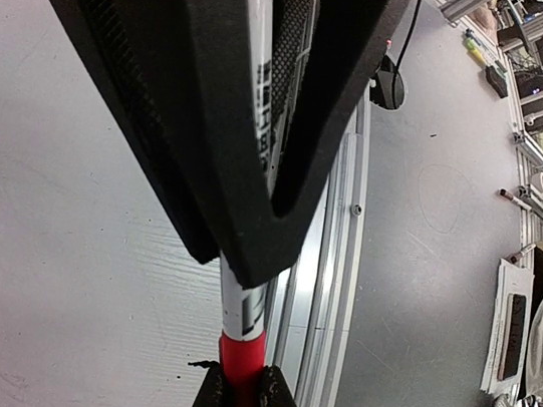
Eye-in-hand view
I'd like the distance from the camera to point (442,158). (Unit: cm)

About 43.9 centimetres.

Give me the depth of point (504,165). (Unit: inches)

About 21.3 inches.

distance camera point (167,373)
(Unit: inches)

About 9.8 inches.

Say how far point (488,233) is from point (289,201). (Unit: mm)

About 534 millimetres.

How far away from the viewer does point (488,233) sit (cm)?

About 47.1 centimetres.

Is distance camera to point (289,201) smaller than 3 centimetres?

No.

